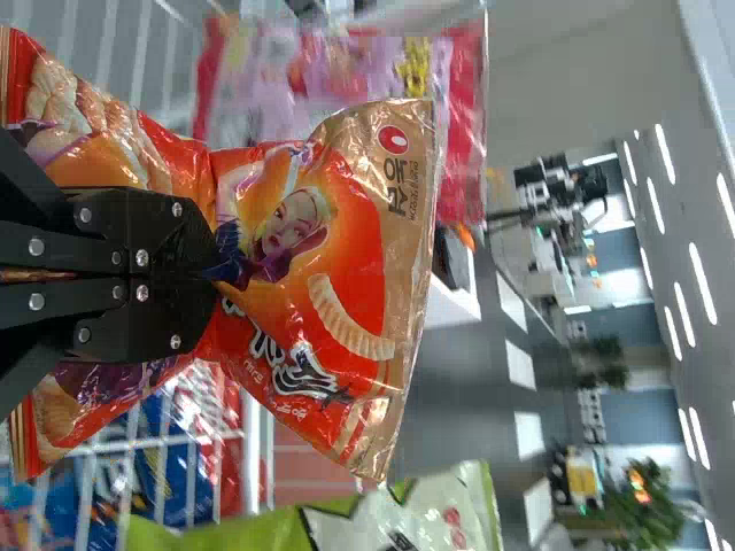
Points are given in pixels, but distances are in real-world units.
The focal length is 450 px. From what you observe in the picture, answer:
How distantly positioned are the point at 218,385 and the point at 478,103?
0.293 metres

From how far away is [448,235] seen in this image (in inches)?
58.34

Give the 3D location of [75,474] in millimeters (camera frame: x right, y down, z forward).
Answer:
(-183, 125, 276)

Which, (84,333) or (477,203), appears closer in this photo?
(84,333)

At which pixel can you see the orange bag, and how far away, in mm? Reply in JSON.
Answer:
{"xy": [332, 297], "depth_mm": 142}

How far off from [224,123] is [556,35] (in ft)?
5.468

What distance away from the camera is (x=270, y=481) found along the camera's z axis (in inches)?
13.94

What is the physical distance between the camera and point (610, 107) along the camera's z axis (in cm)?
191.7

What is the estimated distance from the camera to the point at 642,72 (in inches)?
68.06

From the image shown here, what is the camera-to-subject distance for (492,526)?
27.4cm

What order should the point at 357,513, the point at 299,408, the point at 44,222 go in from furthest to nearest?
the point at 357,513 → the point at 299,408 → the point at 44,222

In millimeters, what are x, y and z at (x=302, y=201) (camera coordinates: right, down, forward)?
(-23, -24, 149)

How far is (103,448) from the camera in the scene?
11.14 inches

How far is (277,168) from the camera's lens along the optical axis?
0.159m

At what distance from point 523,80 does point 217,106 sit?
1783mm

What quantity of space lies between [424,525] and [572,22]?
1810 millimetres

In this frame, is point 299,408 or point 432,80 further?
point 432,80

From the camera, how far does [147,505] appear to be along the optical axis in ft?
0.956
